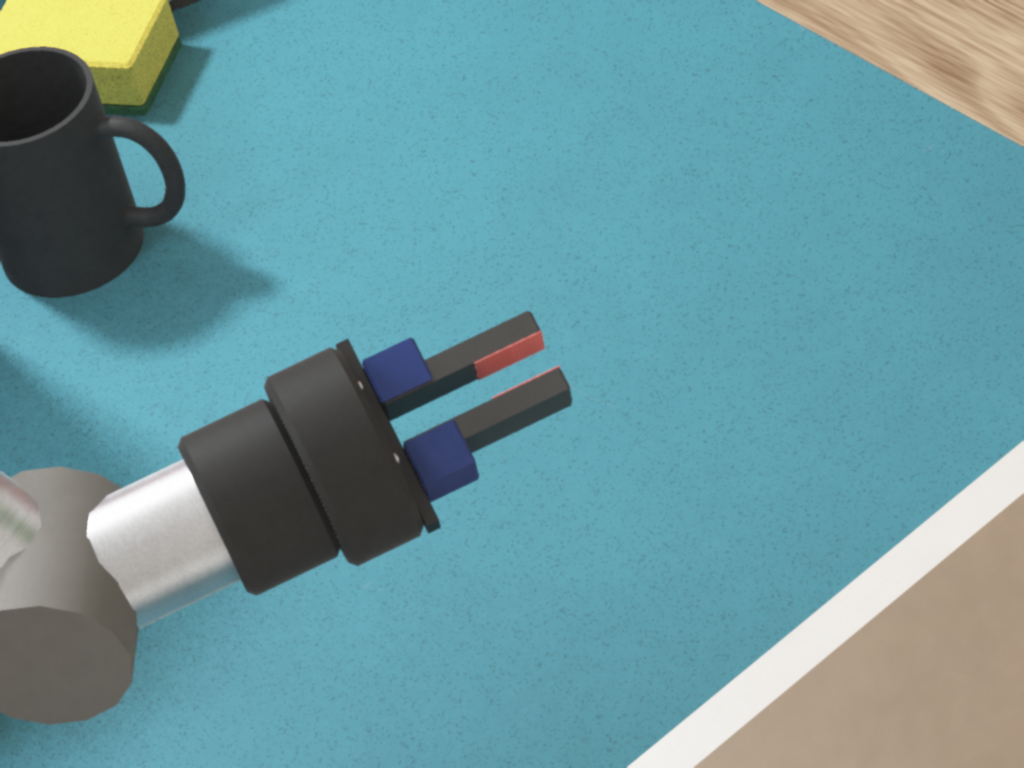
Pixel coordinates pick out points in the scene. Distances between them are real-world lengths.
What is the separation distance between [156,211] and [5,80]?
9.8 centimetres

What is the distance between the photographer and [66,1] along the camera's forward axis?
2.197 metres

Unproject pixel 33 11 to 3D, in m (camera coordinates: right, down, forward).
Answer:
(-0.246, -0.191, 2.196)

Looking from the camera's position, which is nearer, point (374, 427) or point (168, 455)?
point (374, 427)

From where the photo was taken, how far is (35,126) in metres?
2.099

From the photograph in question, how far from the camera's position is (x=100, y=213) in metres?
2.063

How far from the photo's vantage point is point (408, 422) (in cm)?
197.8

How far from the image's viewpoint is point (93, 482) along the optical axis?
1.717 m

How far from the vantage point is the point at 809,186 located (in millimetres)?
2041

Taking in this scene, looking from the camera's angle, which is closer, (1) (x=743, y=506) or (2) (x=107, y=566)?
(2) (x=107, y=566)

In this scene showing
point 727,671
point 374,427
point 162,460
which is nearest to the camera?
point 374,427

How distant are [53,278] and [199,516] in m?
0.409

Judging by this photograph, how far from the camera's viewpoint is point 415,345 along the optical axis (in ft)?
5.668

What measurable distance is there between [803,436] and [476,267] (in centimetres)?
20.8

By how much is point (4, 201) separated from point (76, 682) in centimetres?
41.3

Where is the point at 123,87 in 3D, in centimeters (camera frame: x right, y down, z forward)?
(-19.7, -15.0, 216.2)

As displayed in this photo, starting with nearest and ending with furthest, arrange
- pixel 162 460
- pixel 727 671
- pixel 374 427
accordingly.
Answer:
pixel 374 427, pixel 727 671, pixel 162 460

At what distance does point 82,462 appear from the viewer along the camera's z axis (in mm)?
2000

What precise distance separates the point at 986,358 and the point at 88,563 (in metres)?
0.464

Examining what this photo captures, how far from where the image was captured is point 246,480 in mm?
1689

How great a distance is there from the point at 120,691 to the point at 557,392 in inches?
8.32

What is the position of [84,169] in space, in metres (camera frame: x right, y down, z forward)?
(-0.204, -0.103, 2.043)
